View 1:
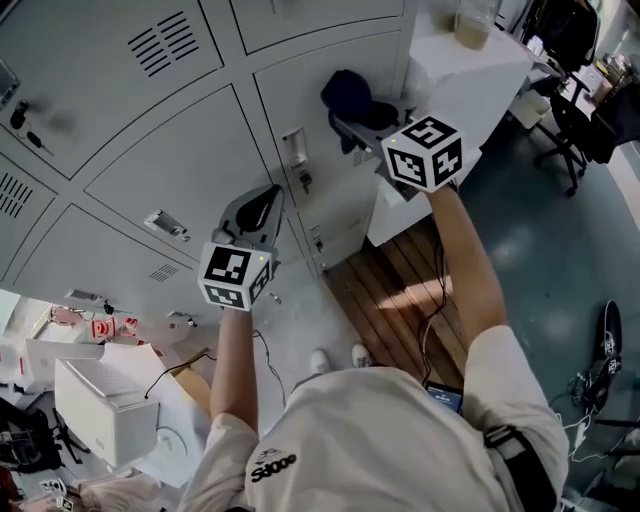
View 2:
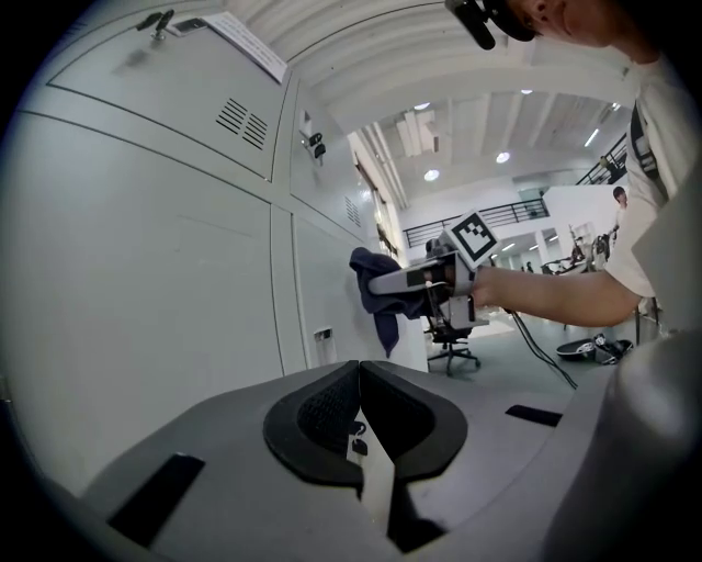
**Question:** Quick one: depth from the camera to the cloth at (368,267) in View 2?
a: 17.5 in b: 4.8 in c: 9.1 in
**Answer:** c

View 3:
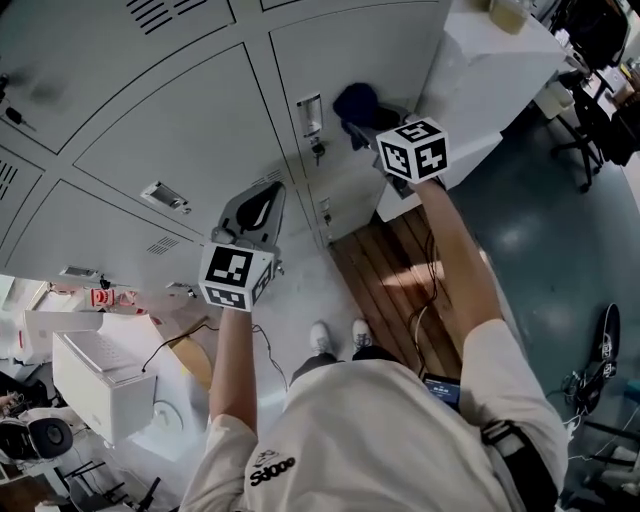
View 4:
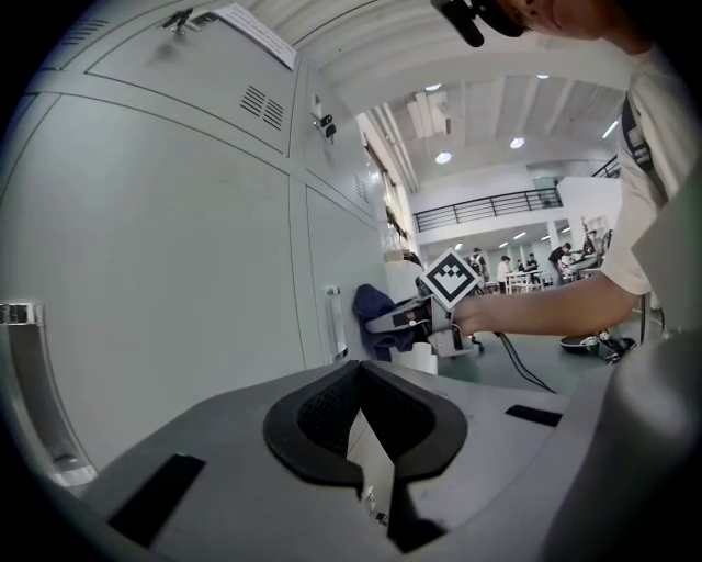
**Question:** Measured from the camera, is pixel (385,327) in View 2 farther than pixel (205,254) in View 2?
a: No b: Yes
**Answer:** b

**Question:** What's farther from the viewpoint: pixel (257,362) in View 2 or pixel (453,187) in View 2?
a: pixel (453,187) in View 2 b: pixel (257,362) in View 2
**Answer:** a

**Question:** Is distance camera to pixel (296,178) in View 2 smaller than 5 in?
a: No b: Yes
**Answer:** a

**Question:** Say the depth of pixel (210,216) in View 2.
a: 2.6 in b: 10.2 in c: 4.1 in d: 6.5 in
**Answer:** c

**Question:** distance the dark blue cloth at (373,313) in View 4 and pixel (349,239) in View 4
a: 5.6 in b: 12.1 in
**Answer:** a

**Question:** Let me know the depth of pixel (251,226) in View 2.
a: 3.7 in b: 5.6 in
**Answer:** b

